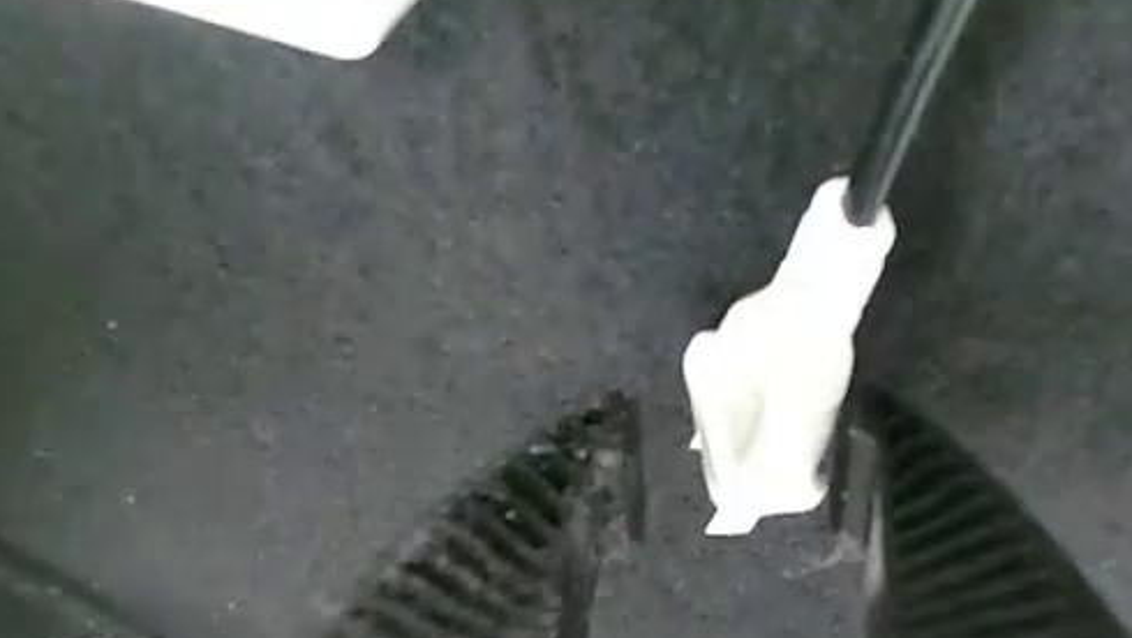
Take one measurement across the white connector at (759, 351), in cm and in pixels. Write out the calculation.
Real span ≈ 1.9 cm
Endpoints: (697, 335), (849, 376)
Apparent span = √((849 - 697)² + (376 - 335)²) = 157 px
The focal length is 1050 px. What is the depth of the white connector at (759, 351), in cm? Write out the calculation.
Depth = focal length · real span / apparent span = 1050 · 1.9 / 157 = 12.7 cm
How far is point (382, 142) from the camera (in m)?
0.119
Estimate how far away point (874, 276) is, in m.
0.114
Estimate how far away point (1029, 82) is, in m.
0.103
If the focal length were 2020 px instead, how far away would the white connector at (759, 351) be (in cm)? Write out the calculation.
Depth = focal length · real span / apparent span = 2020 · 1.9 / 157 = 24.4 cm
